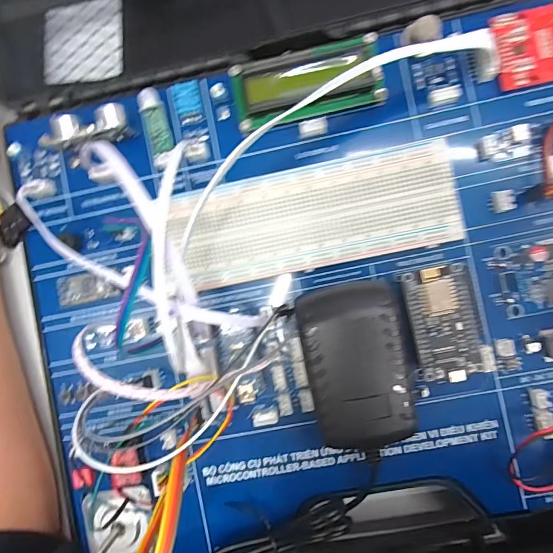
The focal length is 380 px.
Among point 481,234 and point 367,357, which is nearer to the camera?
point 367,357

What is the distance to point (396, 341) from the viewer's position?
180 millimetres

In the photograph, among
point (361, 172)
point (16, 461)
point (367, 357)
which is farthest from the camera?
point (16, 461)

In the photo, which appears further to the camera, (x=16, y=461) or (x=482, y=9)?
(x=16, y=461)

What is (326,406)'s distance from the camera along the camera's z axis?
0.599ft

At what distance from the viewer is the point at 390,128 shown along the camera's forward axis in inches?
8.45

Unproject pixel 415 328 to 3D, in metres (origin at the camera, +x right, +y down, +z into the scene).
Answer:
(0.072, 0.027, 0.199)

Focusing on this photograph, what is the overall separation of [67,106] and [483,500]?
12.71 inches

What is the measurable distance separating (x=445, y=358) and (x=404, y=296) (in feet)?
0.12

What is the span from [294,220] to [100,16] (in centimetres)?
18.3

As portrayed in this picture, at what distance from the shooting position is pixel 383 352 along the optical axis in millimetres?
178

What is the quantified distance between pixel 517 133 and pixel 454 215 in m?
0.06

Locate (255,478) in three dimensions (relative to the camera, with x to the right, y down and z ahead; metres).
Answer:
(-0.012, 0.115, 0.219)

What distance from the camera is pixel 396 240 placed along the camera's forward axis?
204 millimetres

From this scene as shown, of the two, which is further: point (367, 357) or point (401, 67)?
point (401, 67)

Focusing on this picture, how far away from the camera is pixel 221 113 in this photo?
220 millimetres

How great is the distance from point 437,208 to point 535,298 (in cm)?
7.2

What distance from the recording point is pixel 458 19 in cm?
20.9

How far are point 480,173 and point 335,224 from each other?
0.09 meters

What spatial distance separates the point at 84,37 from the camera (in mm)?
244

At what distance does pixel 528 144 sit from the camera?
208 mm

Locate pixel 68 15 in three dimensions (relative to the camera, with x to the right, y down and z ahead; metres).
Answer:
(-0.131, -0.165, 0.242)

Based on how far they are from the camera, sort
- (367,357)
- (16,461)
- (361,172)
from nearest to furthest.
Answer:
1. (367,357)
2. (361,172)
3. (16,461)
